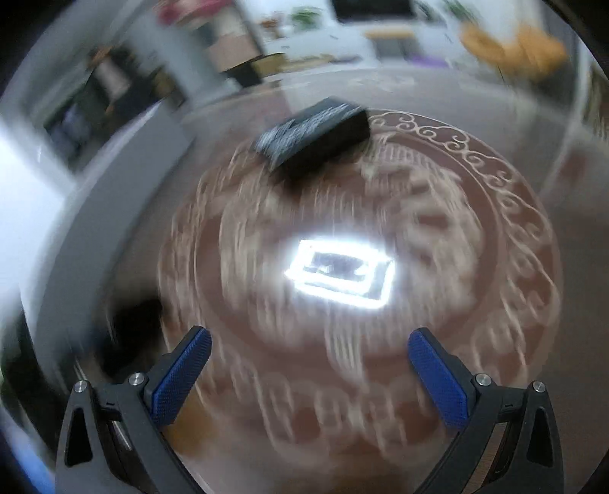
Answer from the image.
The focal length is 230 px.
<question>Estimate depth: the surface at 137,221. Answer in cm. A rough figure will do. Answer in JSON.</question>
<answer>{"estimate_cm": 29}</answer>
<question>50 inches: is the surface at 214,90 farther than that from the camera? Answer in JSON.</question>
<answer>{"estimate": true}</answer>
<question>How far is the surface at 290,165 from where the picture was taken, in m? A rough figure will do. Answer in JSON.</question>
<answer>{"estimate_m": 0.19}</answer>
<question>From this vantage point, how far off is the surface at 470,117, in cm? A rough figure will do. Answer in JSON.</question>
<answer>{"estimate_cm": 19}</answer>
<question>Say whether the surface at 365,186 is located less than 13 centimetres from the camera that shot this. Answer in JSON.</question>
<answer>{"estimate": false}</answer>
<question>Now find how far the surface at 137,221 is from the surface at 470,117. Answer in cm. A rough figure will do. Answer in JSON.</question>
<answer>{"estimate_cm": 48}</answer>
